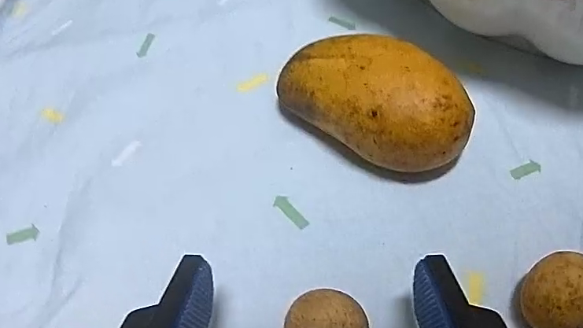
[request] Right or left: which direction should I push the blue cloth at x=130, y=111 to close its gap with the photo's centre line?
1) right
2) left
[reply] 1)
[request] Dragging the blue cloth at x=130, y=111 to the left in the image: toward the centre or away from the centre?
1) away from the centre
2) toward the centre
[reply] 1)
